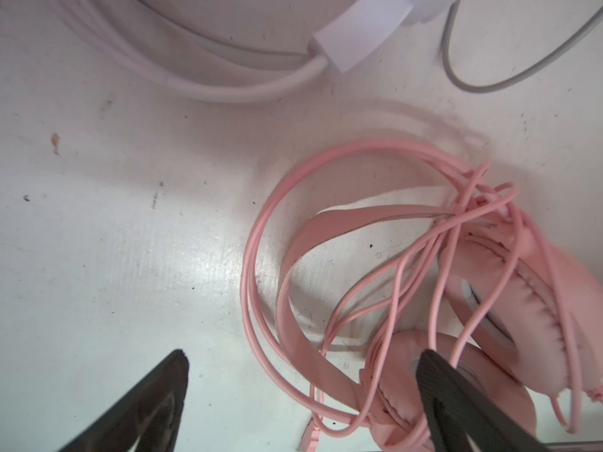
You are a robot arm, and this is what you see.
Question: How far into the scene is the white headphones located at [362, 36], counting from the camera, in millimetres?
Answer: roughly 105 millimetres

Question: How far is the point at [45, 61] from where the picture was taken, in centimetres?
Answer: roughly 13.0 centimetres

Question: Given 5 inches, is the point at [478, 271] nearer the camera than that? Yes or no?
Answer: no

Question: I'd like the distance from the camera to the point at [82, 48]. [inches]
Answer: roughly 5.2 inches

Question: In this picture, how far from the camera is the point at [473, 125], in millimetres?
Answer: roughly 186 millimetres

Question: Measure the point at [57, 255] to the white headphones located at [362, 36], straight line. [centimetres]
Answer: roughly 20.6 centimetres

